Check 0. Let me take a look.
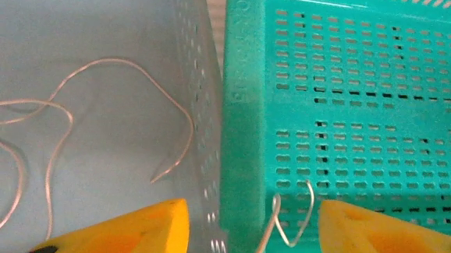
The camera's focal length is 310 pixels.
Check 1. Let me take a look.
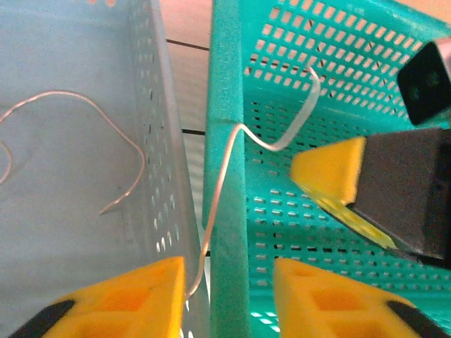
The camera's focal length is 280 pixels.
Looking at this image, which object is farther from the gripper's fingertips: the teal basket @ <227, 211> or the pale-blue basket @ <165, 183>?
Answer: the pale-blue basket
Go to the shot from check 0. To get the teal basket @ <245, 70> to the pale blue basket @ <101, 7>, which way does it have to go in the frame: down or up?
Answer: up
